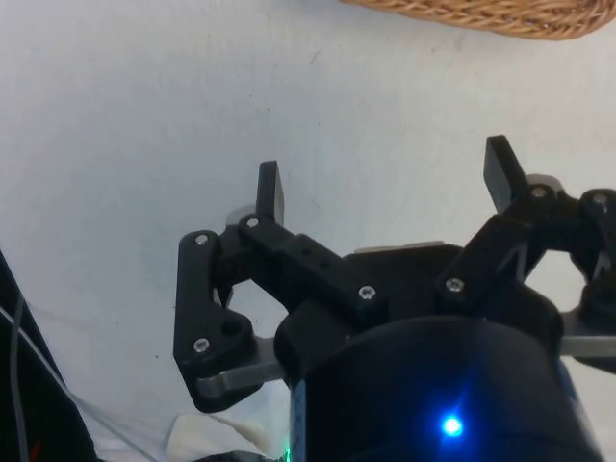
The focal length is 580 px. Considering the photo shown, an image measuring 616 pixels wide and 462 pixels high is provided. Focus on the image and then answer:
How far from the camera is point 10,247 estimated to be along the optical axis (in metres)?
0.558

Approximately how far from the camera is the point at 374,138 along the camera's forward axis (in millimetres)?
453

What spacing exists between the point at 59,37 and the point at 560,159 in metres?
0.382

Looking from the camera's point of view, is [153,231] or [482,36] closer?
[482,36]

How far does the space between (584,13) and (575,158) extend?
15.4 cm

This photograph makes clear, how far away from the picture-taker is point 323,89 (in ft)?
1.410

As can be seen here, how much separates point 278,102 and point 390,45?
0.299 feet

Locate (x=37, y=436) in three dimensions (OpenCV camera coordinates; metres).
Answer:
(-0.353, 0.252, 0.764)

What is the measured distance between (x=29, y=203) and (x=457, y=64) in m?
0.379

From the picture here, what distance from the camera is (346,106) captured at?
1.435 feet

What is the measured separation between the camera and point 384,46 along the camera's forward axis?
40.6 centimetres

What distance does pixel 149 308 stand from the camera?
0.598 metres

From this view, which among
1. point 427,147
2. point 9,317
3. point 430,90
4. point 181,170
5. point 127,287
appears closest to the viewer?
point 430,90

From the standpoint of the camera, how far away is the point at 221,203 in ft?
1.658

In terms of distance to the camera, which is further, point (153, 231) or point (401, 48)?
point (153, 231)

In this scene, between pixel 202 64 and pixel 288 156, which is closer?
pixel 202 64

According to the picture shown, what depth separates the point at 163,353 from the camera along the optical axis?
0.645 metres

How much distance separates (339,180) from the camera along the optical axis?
481mm

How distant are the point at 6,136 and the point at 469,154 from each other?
0.370 meters

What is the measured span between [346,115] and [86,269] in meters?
0.301

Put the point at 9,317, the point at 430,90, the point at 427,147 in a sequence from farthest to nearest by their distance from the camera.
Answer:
1. the point at 9,317
2. the point at 427,147
3. the point at 430,90

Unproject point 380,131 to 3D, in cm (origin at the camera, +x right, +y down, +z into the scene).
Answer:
(5.4, -8.5, 44.9)

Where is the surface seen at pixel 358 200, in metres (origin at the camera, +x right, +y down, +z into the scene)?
(0.041, -0.035, 0.493)
